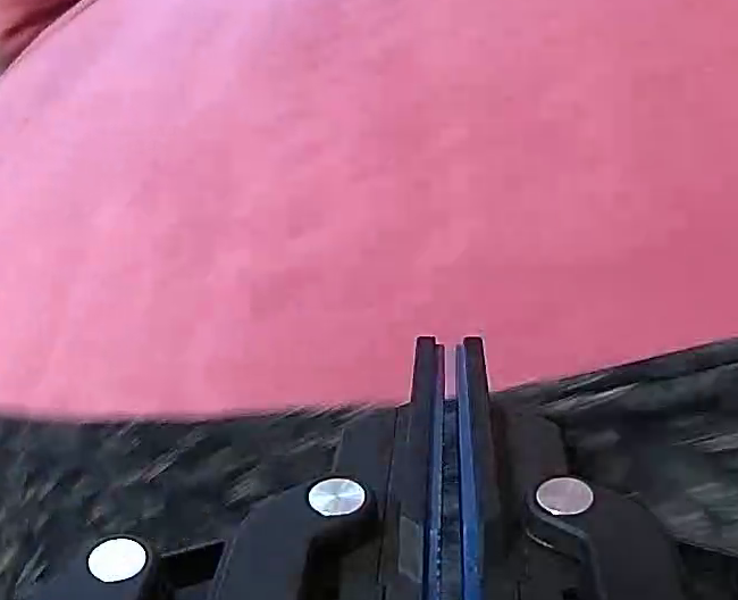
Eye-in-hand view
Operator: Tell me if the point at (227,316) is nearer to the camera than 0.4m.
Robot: Yes
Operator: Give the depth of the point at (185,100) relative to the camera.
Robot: Around 394mm
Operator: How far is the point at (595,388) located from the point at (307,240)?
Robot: Around 123mm
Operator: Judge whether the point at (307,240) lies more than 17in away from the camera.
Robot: No
